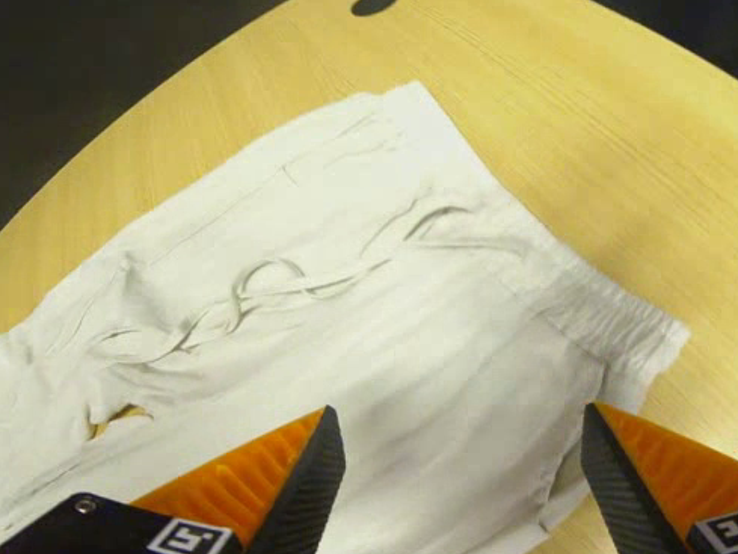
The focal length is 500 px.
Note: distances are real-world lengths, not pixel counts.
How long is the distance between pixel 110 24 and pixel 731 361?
0.637m

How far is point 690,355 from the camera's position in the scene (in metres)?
0.204

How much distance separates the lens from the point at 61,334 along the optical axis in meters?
0.389

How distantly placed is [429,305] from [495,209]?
75mm

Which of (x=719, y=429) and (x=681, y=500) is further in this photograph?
(x=719, y=429)

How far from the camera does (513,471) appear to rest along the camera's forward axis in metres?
0.199

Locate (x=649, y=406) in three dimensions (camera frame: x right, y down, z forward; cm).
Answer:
(13.4, 7.9, 20.3)

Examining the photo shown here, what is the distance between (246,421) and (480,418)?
132mm

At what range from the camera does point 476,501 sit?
0.653 feet

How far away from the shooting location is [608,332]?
21.3 cm

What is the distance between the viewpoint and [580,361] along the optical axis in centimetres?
21.1

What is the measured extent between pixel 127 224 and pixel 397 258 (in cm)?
29.2

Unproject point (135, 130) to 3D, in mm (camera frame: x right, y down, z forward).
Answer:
(-286, -183, 505)

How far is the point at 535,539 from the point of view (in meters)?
0.177

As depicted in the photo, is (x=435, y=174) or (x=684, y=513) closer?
(x=684, y=513)

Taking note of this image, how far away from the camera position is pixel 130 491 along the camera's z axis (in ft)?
0.895

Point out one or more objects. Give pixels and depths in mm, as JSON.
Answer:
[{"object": "drawstring", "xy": [293, 275], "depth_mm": 305}, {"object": "elastic waistband", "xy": [602, 313], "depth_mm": 218}]
